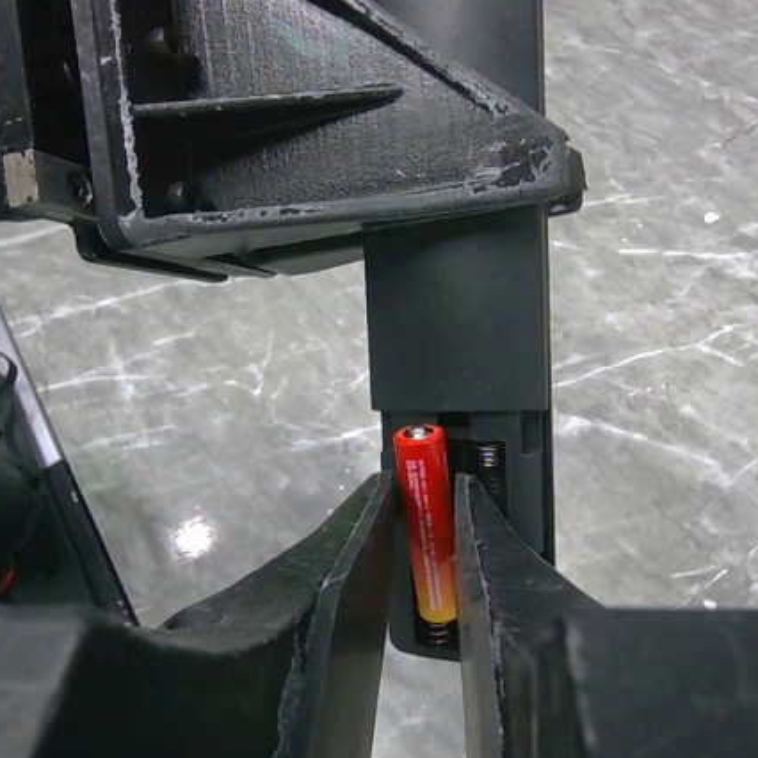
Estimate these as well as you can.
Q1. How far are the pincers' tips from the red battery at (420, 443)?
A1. 1.6 centimeters

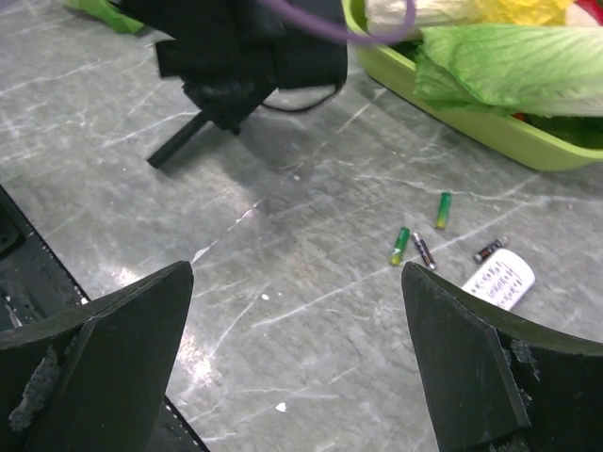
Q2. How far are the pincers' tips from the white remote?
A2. 29.6 centimeters

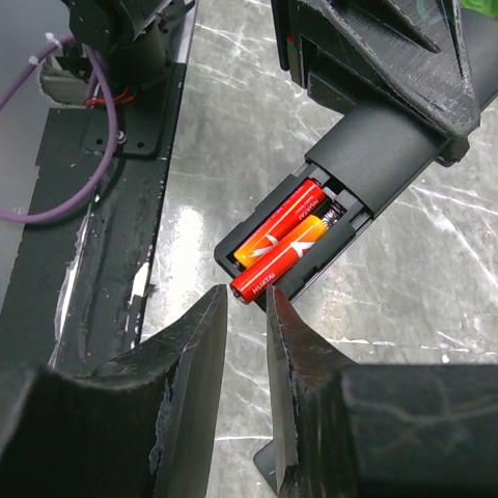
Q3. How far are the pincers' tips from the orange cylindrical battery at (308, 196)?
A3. 4.6 centimeters

